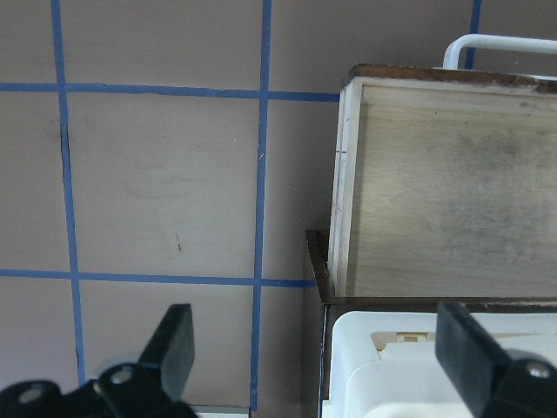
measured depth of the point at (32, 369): 56 centimeters
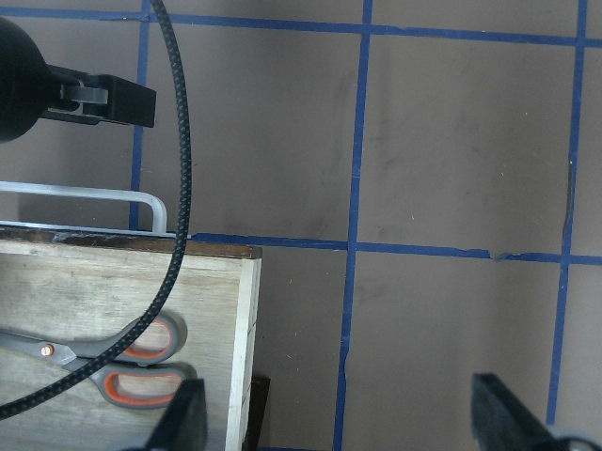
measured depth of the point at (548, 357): 49 centimeters
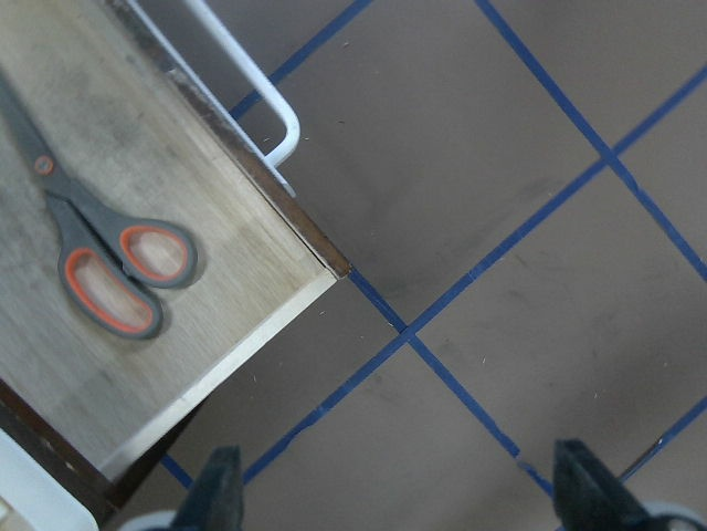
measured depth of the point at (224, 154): 28 centimeters
